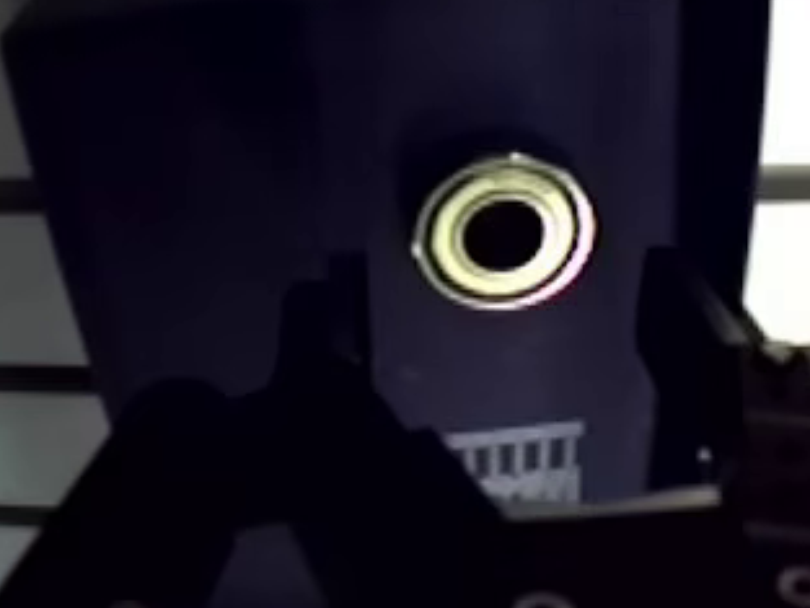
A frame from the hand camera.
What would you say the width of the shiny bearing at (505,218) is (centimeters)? To grasp the shiny bearing at (505,218), the gripper must open about 3.4 centimeters.
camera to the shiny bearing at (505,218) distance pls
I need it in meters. The distance from the camera to the shiny bearing at (505,218) is 0.187 meters.
